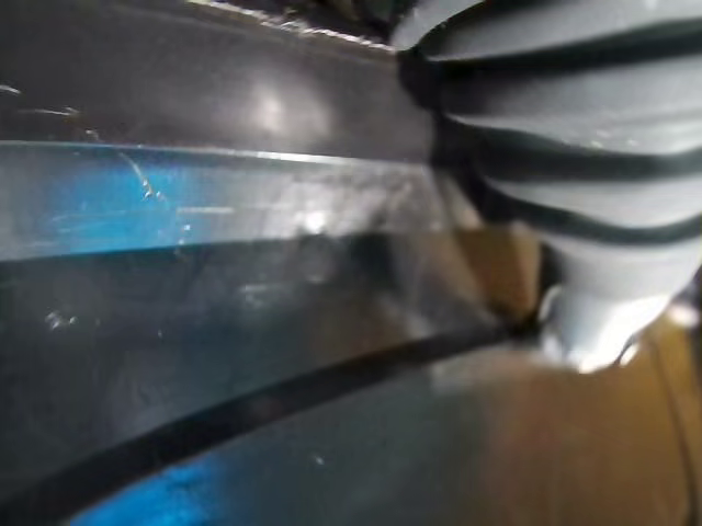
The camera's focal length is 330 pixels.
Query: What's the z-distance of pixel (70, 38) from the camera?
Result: 10.9 centimetres.
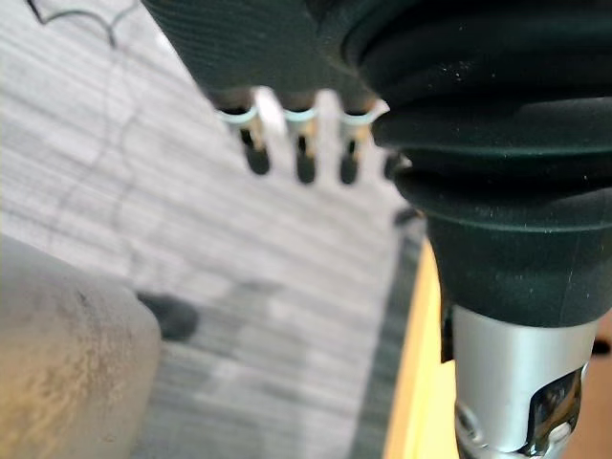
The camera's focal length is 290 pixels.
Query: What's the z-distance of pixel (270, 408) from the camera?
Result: 51.0 centimetres.
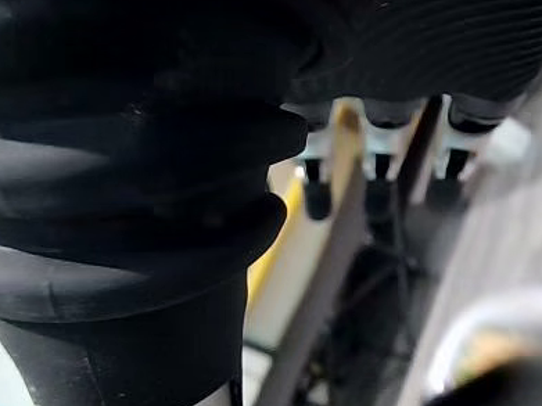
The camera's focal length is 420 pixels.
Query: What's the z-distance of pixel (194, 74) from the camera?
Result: 5.7 centimetres.
